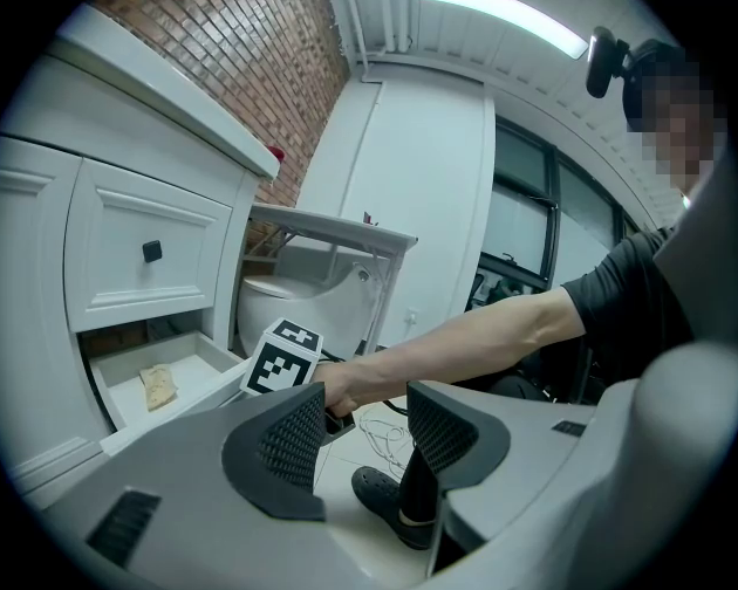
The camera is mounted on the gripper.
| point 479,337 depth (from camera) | 198 mm |
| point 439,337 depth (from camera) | 212 mm |
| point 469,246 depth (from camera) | 1128 mm |
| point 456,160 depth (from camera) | 1087 mm |
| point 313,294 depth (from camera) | 701 mm |
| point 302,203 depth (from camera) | 1263 mm |
